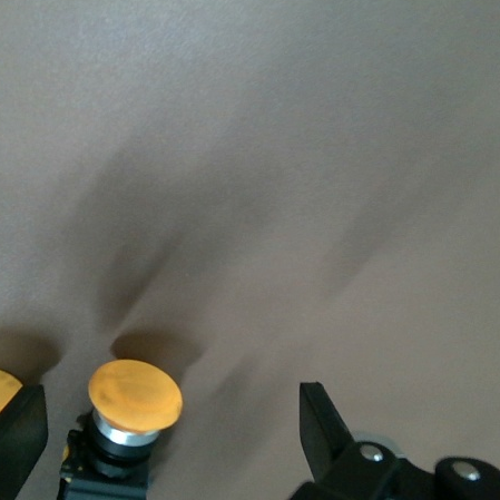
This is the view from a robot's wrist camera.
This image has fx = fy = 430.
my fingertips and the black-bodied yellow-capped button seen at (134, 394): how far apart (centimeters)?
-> 1.6 cm.
